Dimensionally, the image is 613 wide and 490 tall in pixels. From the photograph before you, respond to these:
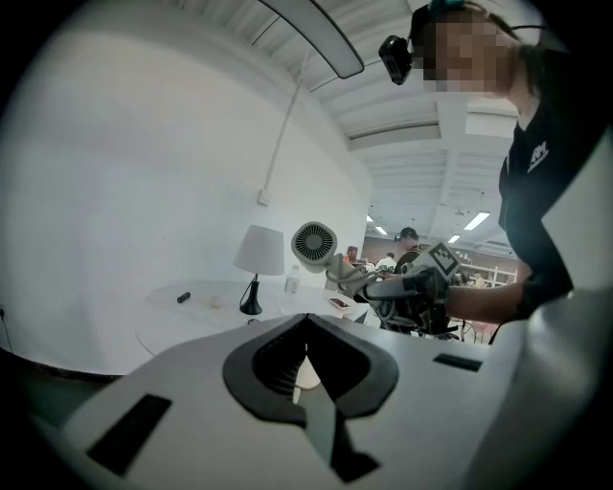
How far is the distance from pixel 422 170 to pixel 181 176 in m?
2.885

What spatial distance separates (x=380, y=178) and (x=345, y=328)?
2.935m

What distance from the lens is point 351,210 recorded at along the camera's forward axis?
185.7 cm

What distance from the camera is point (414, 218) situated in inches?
130.34

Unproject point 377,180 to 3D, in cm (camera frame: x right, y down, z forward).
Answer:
(132.5, -124.0, 242.6)

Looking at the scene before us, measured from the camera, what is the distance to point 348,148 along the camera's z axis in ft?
5.446

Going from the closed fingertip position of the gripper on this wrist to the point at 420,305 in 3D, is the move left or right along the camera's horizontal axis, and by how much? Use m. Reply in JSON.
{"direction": "right", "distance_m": 0.175}

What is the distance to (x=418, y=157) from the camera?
1572 mm

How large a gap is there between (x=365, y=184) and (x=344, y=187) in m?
0.668

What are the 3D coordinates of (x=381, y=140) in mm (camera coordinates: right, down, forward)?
(876, -1254, 1370)

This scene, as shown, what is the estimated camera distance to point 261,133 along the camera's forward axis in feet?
2.805

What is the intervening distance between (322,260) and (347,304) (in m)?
0.812

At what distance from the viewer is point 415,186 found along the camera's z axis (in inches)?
86.77

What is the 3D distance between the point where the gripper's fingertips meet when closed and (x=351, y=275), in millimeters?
133

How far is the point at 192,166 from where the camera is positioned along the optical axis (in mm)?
605

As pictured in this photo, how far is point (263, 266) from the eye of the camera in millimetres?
507

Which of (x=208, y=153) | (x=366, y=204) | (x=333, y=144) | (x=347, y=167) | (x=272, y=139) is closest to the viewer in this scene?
(x=208, y=153)

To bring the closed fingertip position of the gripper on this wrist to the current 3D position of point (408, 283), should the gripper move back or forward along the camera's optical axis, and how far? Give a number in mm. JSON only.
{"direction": "forward", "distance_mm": 86}

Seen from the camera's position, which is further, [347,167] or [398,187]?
[398,187]

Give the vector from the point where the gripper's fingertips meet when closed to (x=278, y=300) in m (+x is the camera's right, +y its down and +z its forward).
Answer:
(-0.176, 0.263, 0.676)

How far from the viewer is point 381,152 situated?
175.5 cm

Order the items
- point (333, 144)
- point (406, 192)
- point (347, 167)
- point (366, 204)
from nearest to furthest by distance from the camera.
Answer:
point (333, 144) → point (347, 167) → point (366, 204) → point (406, 192)

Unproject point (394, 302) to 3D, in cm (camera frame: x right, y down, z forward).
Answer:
(13.8, 9.1, 20.1)

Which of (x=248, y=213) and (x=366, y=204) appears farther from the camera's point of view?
(x=366, y=204)

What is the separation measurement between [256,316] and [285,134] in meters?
1.295

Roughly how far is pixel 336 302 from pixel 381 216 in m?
3.752

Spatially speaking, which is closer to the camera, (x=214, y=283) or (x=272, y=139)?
(x=214, y=283)
